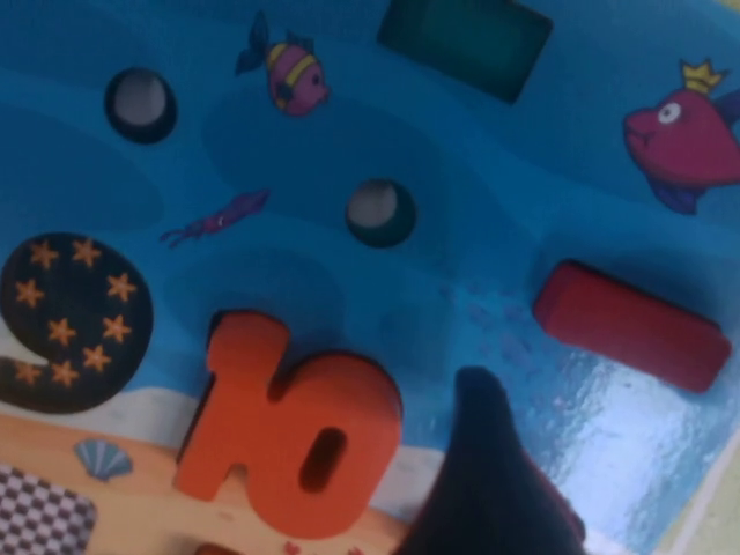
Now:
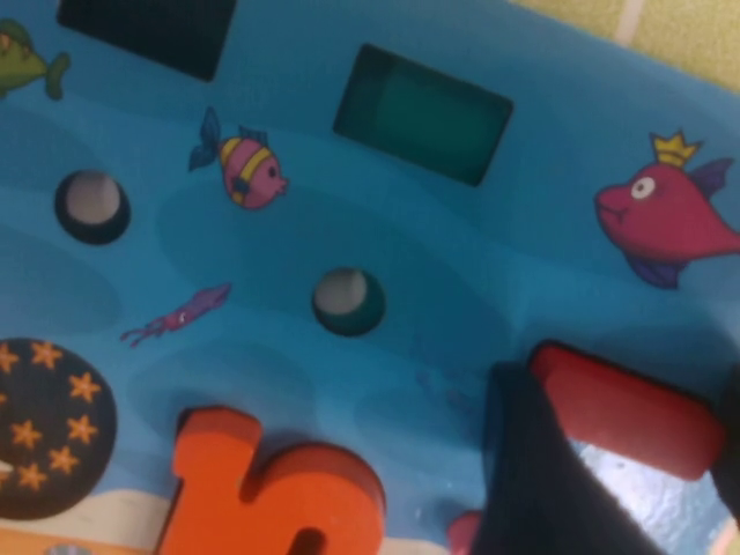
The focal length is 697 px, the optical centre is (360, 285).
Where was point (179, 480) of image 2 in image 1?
[211, 376]
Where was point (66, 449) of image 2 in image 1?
[100, 347]
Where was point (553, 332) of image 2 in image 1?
[574, 252]
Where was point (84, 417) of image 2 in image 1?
[120, 317]
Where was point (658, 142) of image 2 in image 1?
[687, 69]
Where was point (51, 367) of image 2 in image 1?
[90, 265]
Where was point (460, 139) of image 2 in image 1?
[499, 56]
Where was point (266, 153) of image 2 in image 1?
[311, 60]
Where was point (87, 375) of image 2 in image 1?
[124, 275]
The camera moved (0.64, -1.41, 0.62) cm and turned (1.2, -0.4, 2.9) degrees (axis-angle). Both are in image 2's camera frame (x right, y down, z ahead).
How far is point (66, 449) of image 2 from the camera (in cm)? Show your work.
Same point in image 1: (100, 347)
Lens distortion: small
With the camera's turn undone = (100, 347) rotated by (-1.2, 0.4, -2.9) degrees = (109, 375)
Shift in y = 375 - 449 = -74 px
Pixels from centre = 375 - 285 = 90 px
Depth = (focal length * move down - pixels from centre * move ahead) / shift = (697 * (-1.41) - 90 * 0.62) / (-74) = (-982.77 - 55.8) / (-74) = -1038.57 / (-74) = 14.0 cm
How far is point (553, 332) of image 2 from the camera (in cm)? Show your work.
Same point in image 1: (574, 252)
Lens distortion: small
With the camera's turn undone = (574, 252) rotated by (-1.2, 0.4, -2.9) degrees = (578, 256)
Shift in y = 256 - 332 = -76 px
Pixels from centre = 256 - 285 = -29 px
Depth = (focal length * move down - pixels from centre * move ahead) / shift = (697 * (-1.41) - (-29) * 0.62) / (-76) = (-982.77 - (-17.98)) / (-76) = -964.79 / (-76) = 12.7 cm
